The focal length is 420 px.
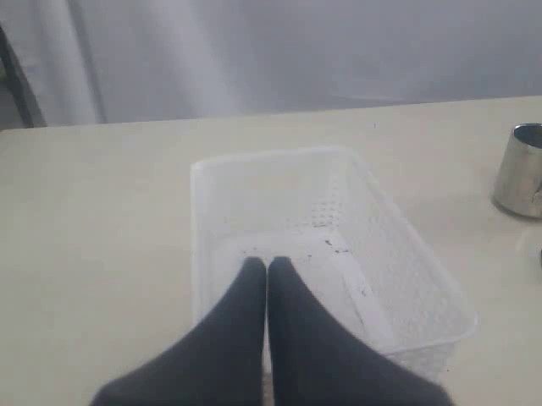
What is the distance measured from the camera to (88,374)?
29.8 centimetres

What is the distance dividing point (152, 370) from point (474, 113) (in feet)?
2.334

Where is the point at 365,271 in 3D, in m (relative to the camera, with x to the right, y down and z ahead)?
(0.084, 0.076, 0.368)

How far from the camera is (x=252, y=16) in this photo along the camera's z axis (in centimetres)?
68.5

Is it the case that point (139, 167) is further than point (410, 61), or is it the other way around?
point (410, 61)

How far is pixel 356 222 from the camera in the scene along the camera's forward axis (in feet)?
1.258

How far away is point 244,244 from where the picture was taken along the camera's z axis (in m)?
0.407

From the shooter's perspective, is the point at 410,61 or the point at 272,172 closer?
the point at 272,172

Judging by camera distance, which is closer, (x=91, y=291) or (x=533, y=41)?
(x=91, y=291)

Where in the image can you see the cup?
(518,173)

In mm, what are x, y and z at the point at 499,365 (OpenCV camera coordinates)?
(161, 127, 295)

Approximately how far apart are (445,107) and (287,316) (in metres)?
0.694

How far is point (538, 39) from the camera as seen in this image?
78.0 centimetres

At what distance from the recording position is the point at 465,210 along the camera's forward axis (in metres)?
0.451

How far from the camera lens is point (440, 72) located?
0.795 metres

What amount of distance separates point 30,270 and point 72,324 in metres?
0.090

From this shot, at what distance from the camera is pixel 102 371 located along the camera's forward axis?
0.299 meters

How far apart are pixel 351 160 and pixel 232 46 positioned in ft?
1.333
